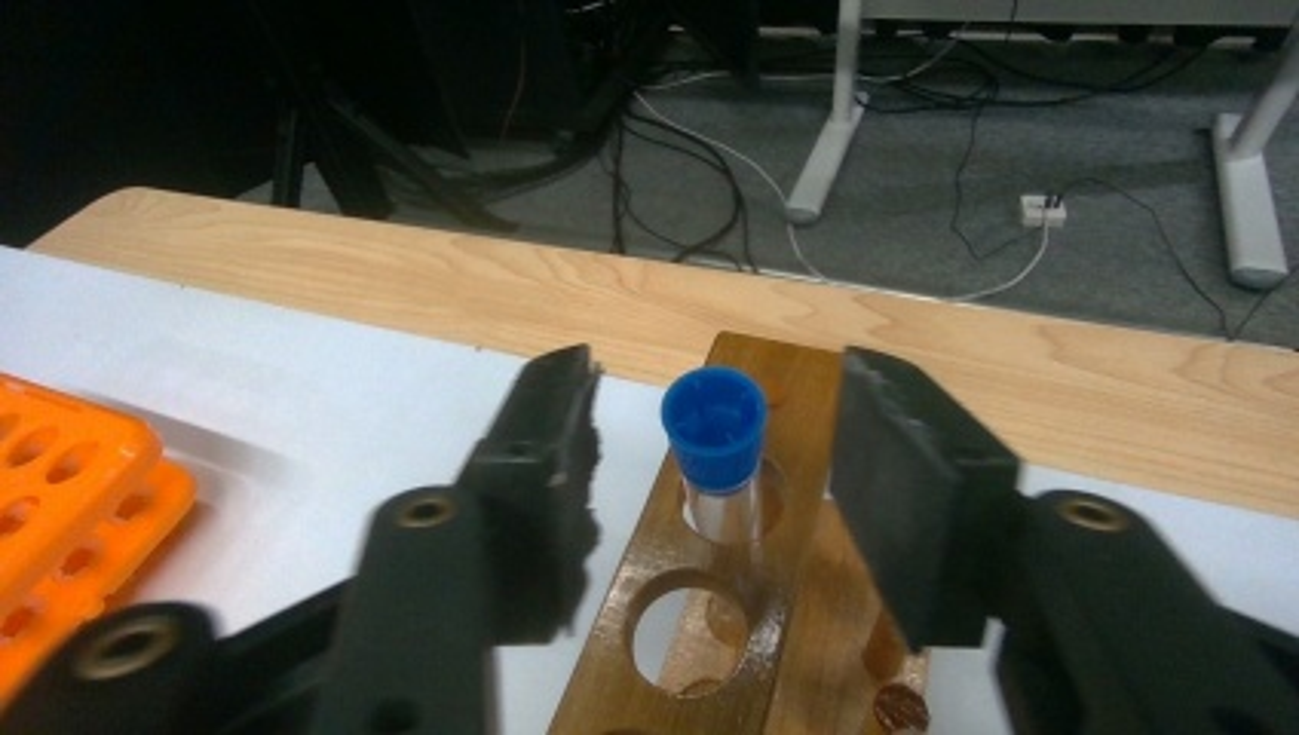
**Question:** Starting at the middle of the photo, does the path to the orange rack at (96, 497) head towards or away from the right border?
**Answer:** away from

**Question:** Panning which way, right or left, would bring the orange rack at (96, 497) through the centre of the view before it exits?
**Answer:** left

